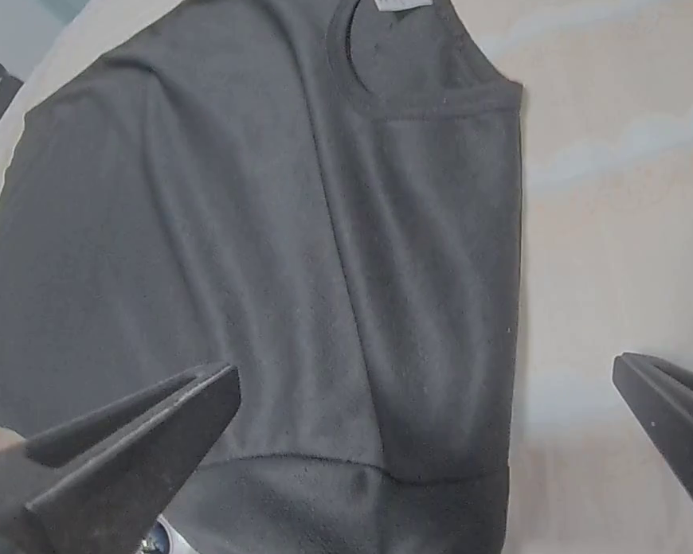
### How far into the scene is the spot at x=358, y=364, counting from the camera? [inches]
approx. 5.7in

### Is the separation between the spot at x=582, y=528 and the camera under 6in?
yes

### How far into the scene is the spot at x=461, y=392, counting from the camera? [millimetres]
approx. 123mm

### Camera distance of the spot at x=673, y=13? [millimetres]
approx. 116mm

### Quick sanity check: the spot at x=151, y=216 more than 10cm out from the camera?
yes

